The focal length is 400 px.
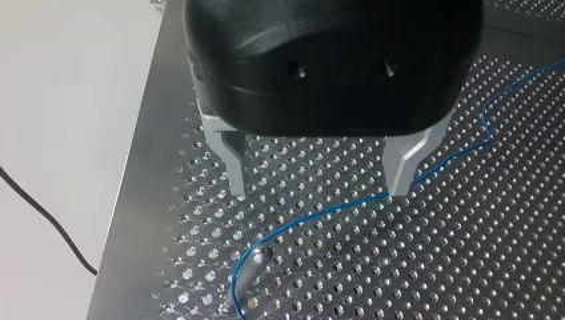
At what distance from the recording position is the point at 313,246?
0.405m

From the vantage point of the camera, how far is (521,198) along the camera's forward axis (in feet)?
1.612

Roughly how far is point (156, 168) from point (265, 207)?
0.374 ft

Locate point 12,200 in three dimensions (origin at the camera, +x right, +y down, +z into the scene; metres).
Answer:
(-0.262, 0.027, 0.388)

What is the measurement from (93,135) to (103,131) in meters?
0.010

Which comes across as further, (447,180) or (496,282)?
(447,180)

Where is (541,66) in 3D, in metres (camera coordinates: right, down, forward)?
(0.388, -0.162, 0.619)

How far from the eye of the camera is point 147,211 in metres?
0.378

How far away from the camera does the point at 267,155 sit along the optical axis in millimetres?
434

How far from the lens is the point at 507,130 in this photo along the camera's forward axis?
538 mm

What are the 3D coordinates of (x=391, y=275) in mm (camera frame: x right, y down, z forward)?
(104, 103, 406)

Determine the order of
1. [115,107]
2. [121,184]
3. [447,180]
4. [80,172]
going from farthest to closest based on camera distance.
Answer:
[447,180] > [115,107] > [80,172] > [121,184]

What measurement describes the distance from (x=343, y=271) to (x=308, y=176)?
4.13 inches

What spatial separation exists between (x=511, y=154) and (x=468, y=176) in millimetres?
82

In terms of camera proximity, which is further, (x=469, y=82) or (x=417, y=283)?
(x=469, y=82)

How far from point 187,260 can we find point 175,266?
0.011m

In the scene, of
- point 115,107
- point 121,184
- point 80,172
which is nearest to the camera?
point 121,184

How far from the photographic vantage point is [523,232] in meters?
0.469

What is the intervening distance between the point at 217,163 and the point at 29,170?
0.182 meters

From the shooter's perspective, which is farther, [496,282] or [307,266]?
[496,282]

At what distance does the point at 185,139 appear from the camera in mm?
421

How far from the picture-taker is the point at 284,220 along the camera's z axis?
0.405 m

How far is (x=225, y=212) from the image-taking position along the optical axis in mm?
394
